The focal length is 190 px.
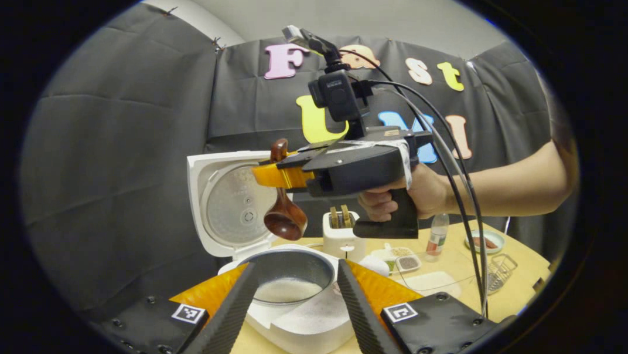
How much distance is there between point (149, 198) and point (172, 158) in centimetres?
24.5

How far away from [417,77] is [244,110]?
1117 mm

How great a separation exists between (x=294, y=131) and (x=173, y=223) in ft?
2.682

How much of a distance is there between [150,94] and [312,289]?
42.12 inches

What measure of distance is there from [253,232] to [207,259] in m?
0.716

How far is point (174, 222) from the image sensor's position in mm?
682

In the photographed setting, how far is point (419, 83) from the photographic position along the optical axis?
91.5 cm

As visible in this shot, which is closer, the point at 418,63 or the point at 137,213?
the point at 137,213

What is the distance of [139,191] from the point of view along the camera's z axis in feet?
1.692

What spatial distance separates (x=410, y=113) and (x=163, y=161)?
52.26 inches

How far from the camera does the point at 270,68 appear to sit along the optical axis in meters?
0.946

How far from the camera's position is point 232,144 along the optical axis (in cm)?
94.7

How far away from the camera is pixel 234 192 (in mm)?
355

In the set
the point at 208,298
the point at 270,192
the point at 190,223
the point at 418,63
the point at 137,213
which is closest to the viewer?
the point at 208,298

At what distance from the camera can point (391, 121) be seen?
0.952 m

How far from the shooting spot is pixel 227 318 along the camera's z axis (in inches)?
2.43

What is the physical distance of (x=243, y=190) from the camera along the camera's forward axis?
374 millimetres

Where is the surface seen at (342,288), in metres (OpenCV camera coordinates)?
(0.024, 0.093, 0.114)

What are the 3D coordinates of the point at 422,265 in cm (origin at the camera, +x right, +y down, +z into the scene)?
(40.8, 35.4, 52.8)

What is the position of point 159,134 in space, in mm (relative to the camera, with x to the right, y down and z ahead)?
(-689, -229, 612)

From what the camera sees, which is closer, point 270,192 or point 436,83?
point 270,192

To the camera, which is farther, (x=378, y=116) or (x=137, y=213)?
(x=378, y=116)

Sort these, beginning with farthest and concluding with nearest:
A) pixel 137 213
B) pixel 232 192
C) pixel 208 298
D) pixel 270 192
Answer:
1. pixel 137 213
2. pixel 270 192
3. pixel 232 192
4. pixel 208 298
